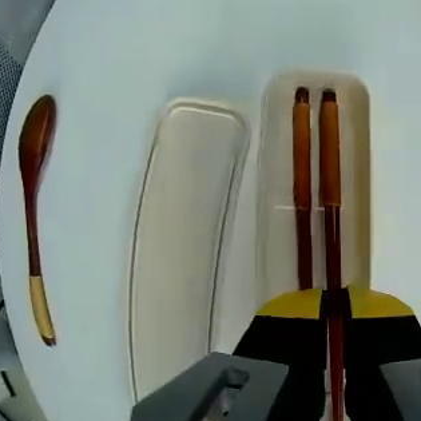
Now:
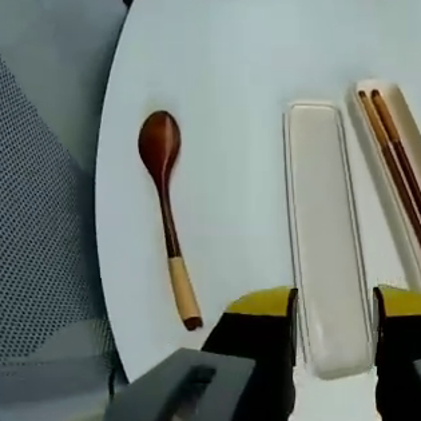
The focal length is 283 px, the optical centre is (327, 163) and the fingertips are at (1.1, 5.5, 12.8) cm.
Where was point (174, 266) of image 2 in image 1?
[34, 285]
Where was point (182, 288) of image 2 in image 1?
[39, 307]
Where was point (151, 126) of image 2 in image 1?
[32, 120]
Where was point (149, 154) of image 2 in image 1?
[24, 157]
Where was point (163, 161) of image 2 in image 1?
[33, 167]
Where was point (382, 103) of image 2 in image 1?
[335, 116]
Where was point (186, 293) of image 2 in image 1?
[42, 313]
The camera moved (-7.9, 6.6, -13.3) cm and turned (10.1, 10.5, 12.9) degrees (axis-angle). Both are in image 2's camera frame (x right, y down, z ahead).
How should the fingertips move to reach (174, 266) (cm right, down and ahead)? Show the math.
Same point in image 1: (34, 285)
Lens distortion: too large to triangulate
Depth by eye: about 17.4 cm
Right of the camera: about -11.1 cm
Down from the camera: about 7.5 cm
From the fingertips = (right, down, depth) - fingertips = (-11.1, 7.5, 17.4) - (1.1, 5.5, 12.8) = (-12.2, 2.0, 4.6) cm
Between the fingers? no
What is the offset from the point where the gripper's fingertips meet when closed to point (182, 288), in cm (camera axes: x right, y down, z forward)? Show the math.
Same point in image 1: (39, 307)
Lens distortion: too large to triangulate
Depth by eye: about 16.9 cm
Right of the camera: about -10.4 cm
Down from the camera: about 8.9 cm
From the fingertips = (right, down, depth) - fingertips = (-10.4, 8.9, 16.9) - (1.1, 5.5, 12.8) = (-11.5, 3.4, 4.1) cm
Between the fingers? no
